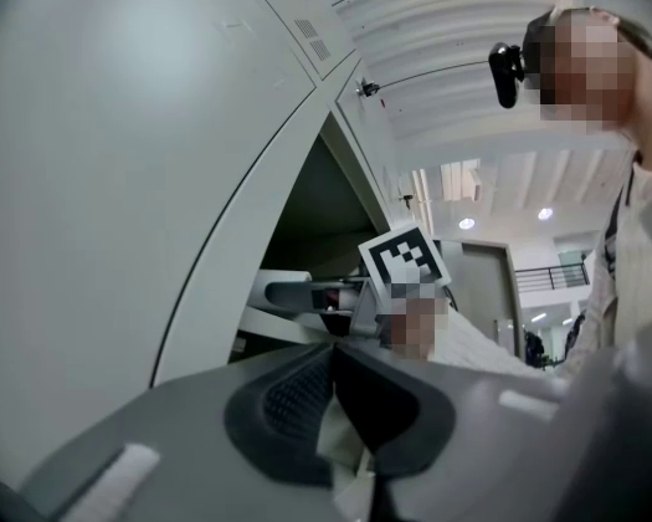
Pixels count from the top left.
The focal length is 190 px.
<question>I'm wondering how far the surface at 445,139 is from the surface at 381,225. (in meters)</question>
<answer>1.455 metres.</answer>
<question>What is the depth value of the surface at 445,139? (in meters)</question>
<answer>1.154 metres.</answer>
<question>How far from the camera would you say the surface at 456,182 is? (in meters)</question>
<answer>3.458 metres.</answer>
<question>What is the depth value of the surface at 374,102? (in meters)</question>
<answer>0.372 metres.</answer>
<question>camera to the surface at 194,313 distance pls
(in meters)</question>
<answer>0.066 metres.</answer>
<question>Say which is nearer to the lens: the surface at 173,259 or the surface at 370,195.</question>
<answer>The surface at 173,259.</answer>
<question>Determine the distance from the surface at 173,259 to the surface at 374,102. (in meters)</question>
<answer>0.536 metres.</answer>
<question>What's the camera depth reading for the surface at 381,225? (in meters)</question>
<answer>0.340 metres.</answer>
